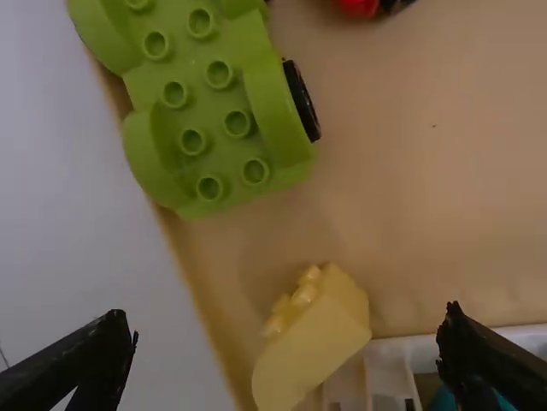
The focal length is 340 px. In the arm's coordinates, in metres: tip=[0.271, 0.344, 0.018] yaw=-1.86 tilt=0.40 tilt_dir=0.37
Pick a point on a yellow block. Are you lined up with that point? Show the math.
Yellow block: pixel (320, 343)
Spot straight below the gripper: (300, 296)
Gap right in the picture ≈ 0.008 m
Gap up in the picture ≈ -0.014 m
Picture right, in the arm's axes = (cos(yaw), sin(yaw)) = (cos(-1.86), sin(-1.86)) = (-0.285, -0.958)
Picture up, in the arm's axes = (-sin(yaw), cos(yaw)) = (0.958, -0.285)
Move = gap right × picture right + gap up × picture up = 0.008 × (-0.285, -0.958) + (-0.014) × (0.958, -0.285) = (-0.016, -0.004) m
Goal = tip + move = (0.271, 0.344) + (-0.016, -0.004) = (0.255, 0.340) m
Distance to move = √((-0.016)² + (-0.004)²) = 0.016 m
Lined up (within 0.02 m)? 0.016 < 0.02, so yes
